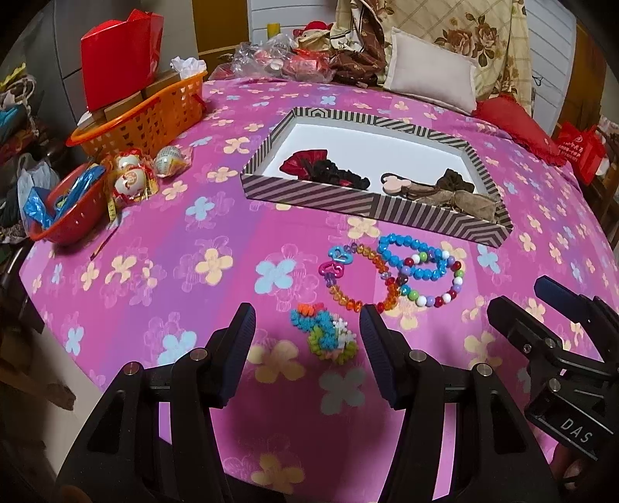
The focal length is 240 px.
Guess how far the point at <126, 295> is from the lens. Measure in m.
0.196 m.
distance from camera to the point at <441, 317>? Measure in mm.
About 184 mm.
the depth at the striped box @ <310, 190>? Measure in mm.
Somewhere near 241 mm.
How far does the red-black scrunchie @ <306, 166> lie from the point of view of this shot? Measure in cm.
28.2 cm from the camera.
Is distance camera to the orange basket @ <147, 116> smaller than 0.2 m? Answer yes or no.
no
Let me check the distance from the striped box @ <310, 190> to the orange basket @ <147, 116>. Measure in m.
roughly 0.329 m
